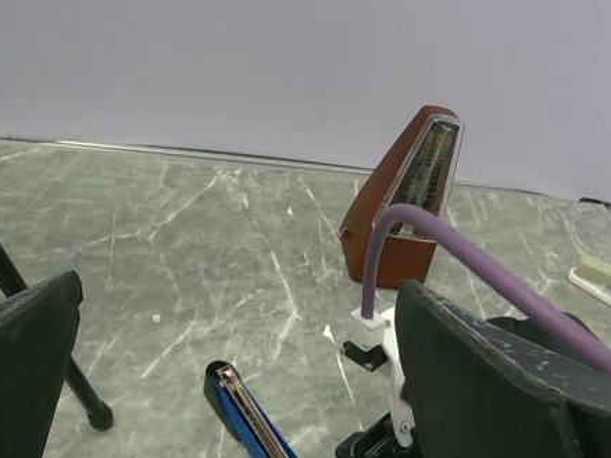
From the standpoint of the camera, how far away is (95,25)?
2.067 ft

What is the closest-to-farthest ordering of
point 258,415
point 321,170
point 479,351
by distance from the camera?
point 479,351 → point 258,415 → point 321,170

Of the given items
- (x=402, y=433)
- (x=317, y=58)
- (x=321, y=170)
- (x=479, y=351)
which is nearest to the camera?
(x=479, y=351)

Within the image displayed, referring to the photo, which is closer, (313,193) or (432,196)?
(432,196)

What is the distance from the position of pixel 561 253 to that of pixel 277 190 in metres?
0.430

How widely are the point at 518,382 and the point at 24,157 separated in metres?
0.683

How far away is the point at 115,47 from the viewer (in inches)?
25.72

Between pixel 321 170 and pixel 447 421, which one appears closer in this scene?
pixel 447 421

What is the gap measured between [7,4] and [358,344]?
0.562m

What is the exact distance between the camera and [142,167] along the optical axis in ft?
2.277

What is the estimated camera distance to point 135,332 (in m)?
0.500

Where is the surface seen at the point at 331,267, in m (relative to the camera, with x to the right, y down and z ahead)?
(0.029, 0.045, 0.653)

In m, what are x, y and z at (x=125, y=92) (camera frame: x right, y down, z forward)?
(-0.236, -0.180, 0.695)

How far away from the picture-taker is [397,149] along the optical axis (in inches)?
24.16

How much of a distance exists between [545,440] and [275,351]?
1.556 feet

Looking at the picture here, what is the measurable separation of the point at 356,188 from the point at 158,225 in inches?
12.12

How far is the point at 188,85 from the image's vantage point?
707 mm

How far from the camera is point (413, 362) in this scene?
0.132 meters

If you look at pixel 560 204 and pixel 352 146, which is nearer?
pixel 352 146

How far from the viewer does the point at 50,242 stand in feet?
1.809

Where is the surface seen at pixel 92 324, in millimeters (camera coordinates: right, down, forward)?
(-199, 89, 492)

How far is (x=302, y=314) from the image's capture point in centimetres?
58.2
